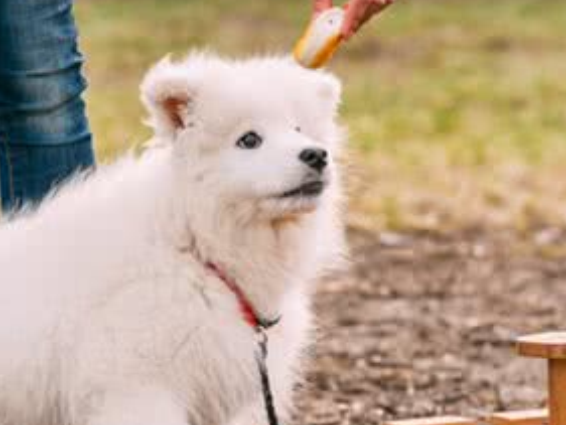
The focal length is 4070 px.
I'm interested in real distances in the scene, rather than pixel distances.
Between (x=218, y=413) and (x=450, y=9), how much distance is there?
62.8ft

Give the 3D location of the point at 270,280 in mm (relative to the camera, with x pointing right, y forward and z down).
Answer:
(-19, 6396, 108)

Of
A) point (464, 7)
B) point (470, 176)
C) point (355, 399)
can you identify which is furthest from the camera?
point (464, 7)

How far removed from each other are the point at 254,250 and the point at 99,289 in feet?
0.85

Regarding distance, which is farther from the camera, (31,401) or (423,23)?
(423,23)

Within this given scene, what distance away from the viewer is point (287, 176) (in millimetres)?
6126

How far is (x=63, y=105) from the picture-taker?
22.8 ft

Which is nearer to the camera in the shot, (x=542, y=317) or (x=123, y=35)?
(x=542, y=317)

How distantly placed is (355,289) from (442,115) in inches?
231

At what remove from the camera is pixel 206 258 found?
6312 mm

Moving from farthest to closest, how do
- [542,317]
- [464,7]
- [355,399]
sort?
[464,7]
[542,317]
[355,399]

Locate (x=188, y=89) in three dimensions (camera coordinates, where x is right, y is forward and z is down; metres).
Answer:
(-0.15, 6.29, -0.19)

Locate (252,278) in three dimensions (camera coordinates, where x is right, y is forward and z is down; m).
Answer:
(-0.05, 6.35, 0.10)

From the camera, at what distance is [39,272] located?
6.39 meters

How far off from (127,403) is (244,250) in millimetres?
341

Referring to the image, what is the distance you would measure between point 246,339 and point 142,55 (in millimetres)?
15339

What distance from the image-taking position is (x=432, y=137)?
16.7 metres

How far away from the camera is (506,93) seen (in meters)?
19.0

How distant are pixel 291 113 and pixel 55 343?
507 mm

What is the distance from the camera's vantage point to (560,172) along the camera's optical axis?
15333 millimetres

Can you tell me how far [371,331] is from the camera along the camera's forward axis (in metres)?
10.8

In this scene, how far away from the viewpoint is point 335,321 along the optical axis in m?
11.0

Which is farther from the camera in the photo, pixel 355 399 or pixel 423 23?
pixel 423 23
